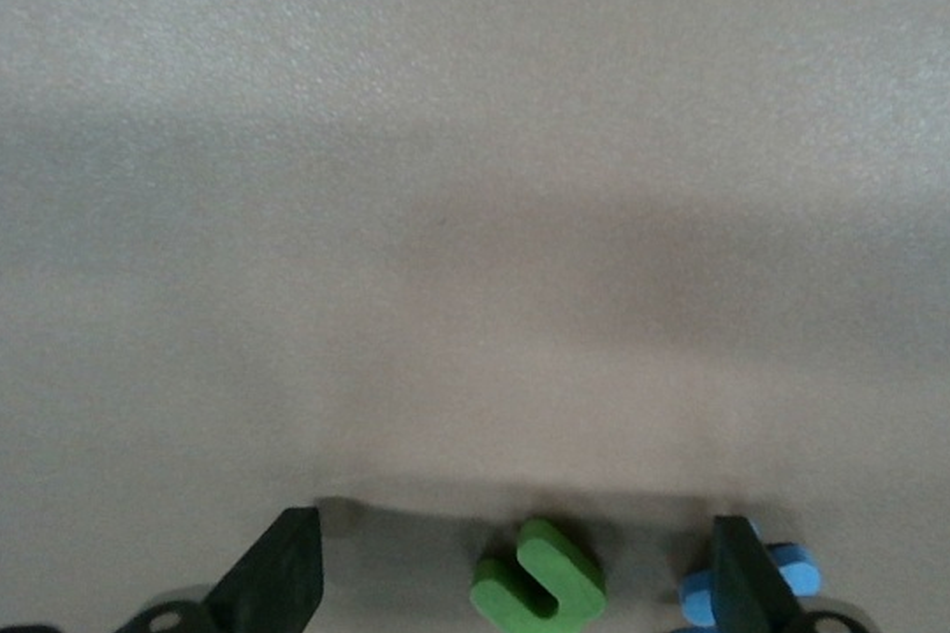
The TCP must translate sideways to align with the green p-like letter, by 7 mm right.
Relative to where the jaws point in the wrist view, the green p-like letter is 5 mm down.
